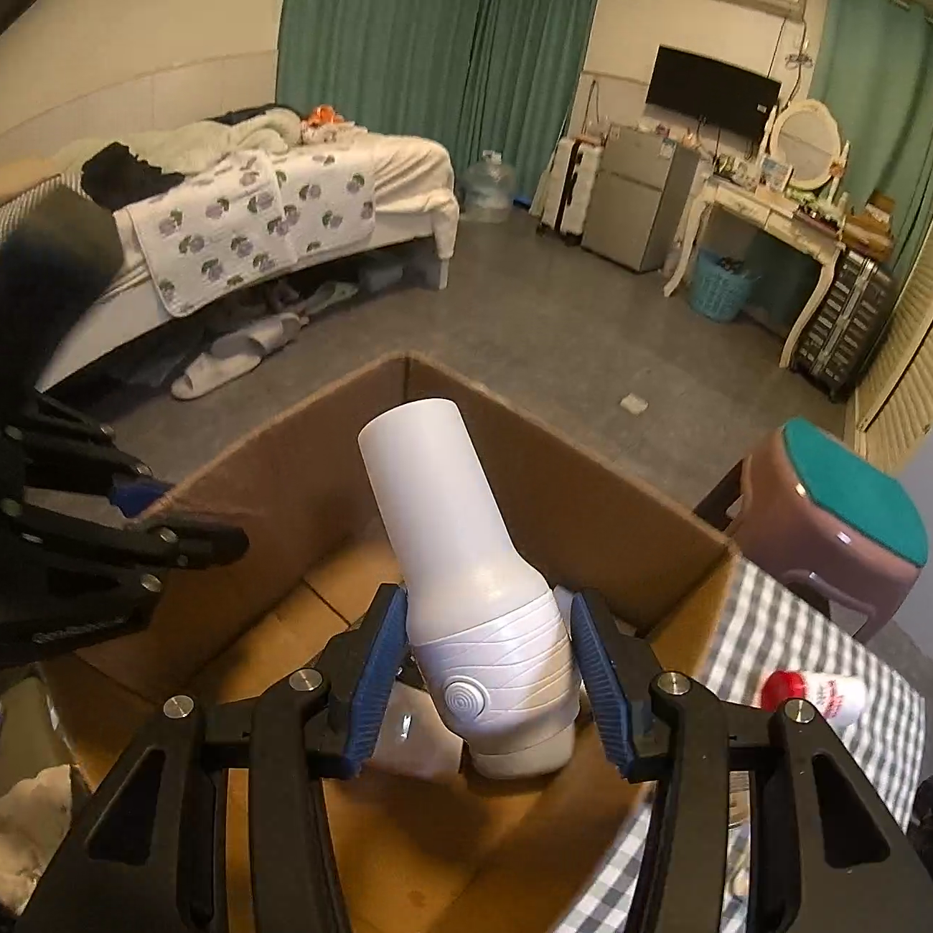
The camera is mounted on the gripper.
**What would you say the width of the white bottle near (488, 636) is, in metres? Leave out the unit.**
0.035

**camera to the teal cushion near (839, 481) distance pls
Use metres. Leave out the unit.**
0.461

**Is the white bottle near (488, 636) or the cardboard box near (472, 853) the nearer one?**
white bottle

